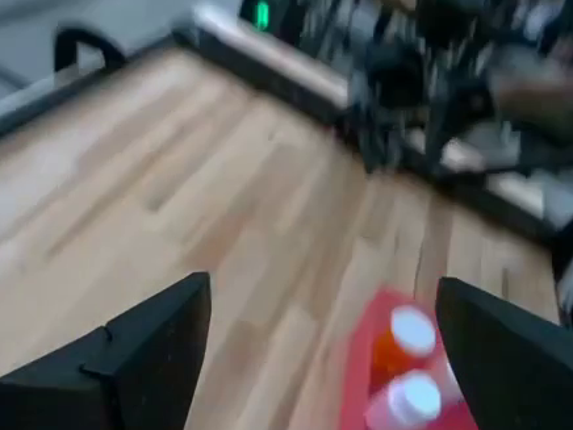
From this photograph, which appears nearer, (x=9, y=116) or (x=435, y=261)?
(x=9, y=116)

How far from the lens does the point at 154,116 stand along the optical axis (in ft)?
1.908

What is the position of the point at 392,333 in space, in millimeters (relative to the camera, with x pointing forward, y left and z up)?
(401, -101, -113)

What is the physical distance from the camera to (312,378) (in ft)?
1.346

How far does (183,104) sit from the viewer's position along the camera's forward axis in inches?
24.35

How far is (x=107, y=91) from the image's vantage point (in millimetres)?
579

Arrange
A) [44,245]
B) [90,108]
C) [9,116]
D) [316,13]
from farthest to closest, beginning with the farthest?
[316,13] > [90,108] > [9,116] > [44,245]

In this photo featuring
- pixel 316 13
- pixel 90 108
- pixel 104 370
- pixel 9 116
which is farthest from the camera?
pixel 316 13

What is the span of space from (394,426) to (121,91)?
52.9 centimetres

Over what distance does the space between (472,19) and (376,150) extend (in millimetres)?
170

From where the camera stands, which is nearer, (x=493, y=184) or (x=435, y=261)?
(x=435, y=261)

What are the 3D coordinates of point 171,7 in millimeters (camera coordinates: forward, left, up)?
(2370, 634, 1145)

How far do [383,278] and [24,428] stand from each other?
0.514 metres

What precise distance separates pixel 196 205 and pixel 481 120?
33.8 centimetres

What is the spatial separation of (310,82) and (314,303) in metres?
0.438

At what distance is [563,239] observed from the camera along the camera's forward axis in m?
0.697

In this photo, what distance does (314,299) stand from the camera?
47.4 centimetres

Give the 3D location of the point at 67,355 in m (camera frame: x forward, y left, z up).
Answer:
(0.064, 0.033, -0.021)

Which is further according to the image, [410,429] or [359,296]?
[359,296]

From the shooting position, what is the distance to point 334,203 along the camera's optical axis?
59.3 cm

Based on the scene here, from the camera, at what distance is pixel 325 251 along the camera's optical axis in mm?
527

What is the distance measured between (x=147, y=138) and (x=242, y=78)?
24.0cm

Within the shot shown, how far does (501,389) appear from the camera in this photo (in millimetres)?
80
